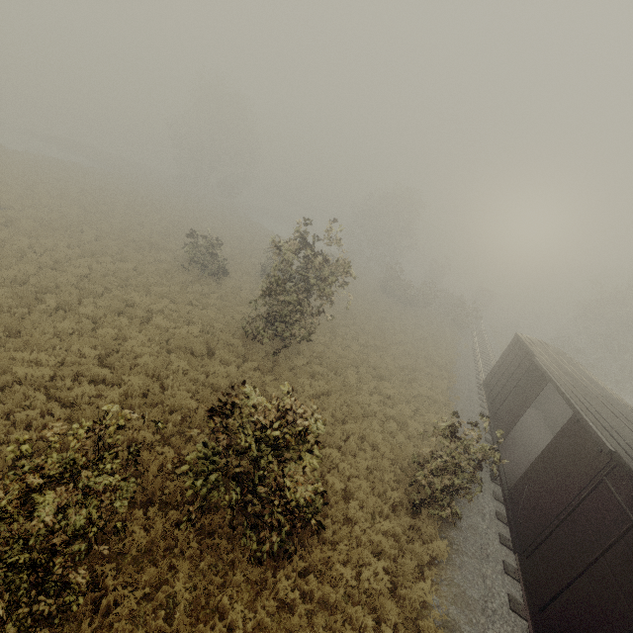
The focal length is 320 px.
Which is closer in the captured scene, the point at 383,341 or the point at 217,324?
the point at 217,324

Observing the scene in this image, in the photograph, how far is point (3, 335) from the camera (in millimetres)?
10234

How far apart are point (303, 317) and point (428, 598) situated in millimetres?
10173

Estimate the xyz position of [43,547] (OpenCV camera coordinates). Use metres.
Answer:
(-3.72, 3.14, 4.30)

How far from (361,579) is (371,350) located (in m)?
14.8

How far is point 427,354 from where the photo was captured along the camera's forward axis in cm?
2519

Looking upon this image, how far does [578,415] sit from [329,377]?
9668mm

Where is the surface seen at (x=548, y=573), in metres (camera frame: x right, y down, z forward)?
(5.07, 5.61, 6.91)

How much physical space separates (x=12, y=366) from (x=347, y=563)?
1047 cm

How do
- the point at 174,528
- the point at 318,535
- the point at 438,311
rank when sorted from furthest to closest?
the point at 438,311
the point at 318,535
the point at 174,528

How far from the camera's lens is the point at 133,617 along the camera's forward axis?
5.64 meters

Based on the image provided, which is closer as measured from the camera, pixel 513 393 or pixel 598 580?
pixel 598 580

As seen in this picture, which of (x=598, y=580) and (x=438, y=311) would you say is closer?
(x=598, y=580)

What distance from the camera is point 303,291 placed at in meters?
14.2

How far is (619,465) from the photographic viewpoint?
6.61 meters

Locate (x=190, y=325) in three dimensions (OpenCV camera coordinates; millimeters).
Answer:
(-5768, 430, 14477)

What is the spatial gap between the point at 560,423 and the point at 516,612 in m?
11.1

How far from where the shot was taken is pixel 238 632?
588 cm

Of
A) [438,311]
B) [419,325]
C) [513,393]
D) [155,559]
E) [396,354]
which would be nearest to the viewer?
[155,559]

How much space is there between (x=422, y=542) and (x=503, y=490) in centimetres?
319
